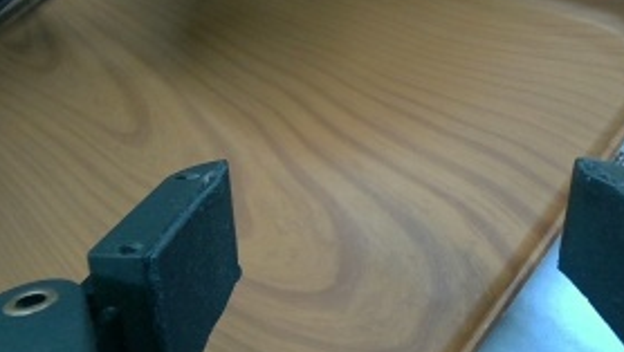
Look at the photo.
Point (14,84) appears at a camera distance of 0.285 m.
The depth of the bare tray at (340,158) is 0.177 m.
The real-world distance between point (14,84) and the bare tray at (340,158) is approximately 0.207 m.
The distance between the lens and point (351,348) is 0.136 m.
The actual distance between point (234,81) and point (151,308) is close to 0.161 m.
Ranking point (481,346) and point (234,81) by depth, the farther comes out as point (234,81).
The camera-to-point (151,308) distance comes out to 0.074 m.
